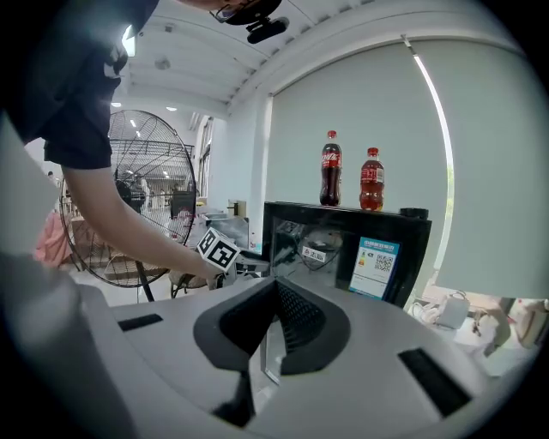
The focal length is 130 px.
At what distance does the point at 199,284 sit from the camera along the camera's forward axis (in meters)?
0.851

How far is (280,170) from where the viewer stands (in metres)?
1.472

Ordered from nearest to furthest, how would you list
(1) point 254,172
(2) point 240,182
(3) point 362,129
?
(3) point 362,129
(1) point 254,172
(2) point 240,182

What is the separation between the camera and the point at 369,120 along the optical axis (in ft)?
2.380

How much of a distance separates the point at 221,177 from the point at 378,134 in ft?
8.120

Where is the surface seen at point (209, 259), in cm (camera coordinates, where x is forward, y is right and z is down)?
(25.7, -14.6, 9.7)

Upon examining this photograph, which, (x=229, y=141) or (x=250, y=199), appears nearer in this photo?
(x=250, y=199)

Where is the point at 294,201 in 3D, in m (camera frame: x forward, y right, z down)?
(1.341, 0.187, -0.146)

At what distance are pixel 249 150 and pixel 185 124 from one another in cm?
671.5

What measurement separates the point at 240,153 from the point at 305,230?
182.9 centimetres

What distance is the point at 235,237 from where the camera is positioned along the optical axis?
1.514m

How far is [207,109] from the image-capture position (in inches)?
73.15

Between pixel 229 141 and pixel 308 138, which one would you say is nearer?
pixel 308 138

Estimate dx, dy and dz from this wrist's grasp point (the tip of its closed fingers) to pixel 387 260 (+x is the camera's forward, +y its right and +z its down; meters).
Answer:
(0.064, 0.190, 0.022)

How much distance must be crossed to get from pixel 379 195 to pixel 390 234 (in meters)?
0.143

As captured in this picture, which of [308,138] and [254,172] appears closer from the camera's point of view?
[308,138]

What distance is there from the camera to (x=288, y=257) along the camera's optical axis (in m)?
0.330

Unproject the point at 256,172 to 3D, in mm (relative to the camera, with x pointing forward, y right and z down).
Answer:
(1572, -248, -530)

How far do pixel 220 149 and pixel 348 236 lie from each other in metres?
3.037

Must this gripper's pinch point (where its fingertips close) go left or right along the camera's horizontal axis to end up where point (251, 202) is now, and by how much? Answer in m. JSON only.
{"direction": "left", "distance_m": 0.304}

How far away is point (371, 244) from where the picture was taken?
191 mm

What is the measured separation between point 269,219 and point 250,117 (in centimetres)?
183.1

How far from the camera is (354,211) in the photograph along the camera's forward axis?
0.212m

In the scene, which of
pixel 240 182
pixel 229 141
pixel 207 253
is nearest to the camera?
pixel 207 253

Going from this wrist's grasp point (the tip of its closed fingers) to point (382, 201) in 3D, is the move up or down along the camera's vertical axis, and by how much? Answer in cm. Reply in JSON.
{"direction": "up", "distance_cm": 8.8}

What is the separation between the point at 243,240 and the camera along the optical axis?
1.589 m

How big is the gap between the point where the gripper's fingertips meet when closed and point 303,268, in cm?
22.0
